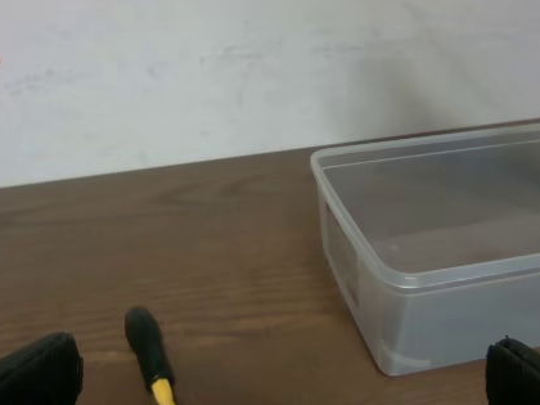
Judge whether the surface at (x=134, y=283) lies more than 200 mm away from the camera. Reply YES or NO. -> YES
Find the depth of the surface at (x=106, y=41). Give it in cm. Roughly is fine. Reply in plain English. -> From the viewpoint of this photo, the surface at (x=106, y=41) is 50 cm away.
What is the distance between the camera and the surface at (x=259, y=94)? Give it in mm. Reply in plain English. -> The distance between the lens and the surface at (x=259, y=94) is 564 mm.
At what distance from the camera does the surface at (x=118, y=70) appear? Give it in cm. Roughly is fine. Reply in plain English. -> The distance from the camera to the surface at (x=118, y=70) is 52 cm.
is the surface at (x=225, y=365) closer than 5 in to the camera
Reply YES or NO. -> NO
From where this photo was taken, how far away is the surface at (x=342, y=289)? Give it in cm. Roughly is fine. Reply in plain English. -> From the lens, the surface at (x=342, y=289) is about 36 cm away.
